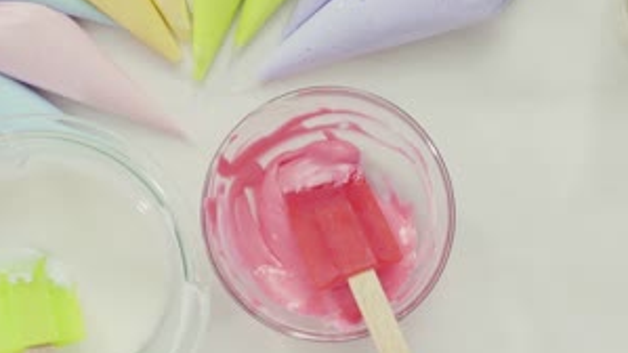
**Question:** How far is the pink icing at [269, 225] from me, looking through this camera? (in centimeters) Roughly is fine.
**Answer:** About 106 cm

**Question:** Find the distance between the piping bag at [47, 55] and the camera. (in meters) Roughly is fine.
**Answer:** About 1.02 m

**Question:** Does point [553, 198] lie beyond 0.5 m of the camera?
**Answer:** Yes

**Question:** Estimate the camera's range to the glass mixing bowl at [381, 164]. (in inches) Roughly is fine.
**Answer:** About 42 in

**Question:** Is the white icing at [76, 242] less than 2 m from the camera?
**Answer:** Yes

